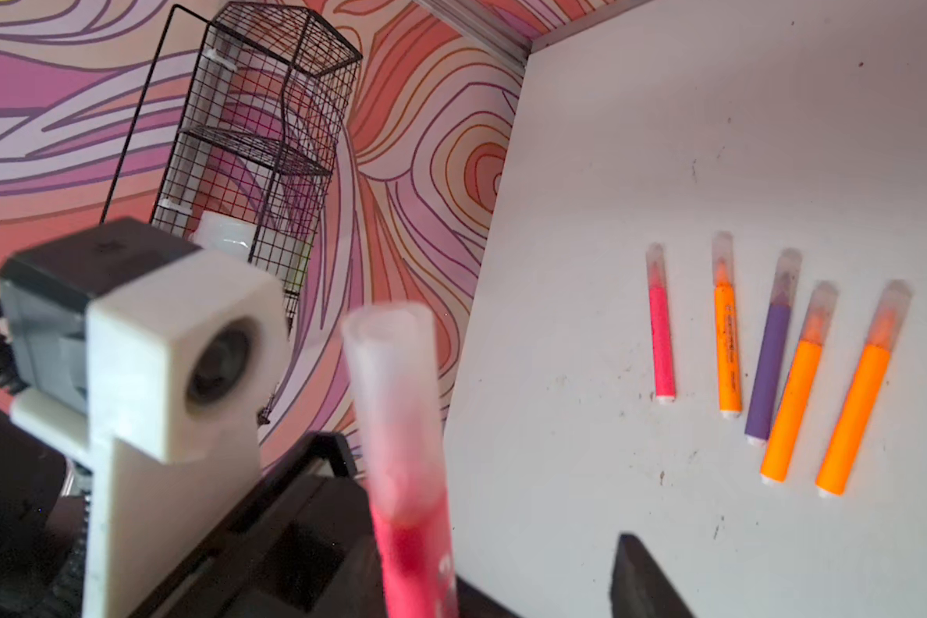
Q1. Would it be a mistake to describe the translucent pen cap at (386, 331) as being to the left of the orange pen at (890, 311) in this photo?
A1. No.

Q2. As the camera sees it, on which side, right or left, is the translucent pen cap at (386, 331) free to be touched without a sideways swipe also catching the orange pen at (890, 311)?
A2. Left.

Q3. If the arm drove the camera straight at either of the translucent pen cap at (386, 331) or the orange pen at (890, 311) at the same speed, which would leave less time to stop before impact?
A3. The translucent pen cap.

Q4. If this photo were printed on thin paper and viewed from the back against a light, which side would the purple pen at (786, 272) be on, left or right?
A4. Left.

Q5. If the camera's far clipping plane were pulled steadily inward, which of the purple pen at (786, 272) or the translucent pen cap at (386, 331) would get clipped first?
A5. The purple pen.

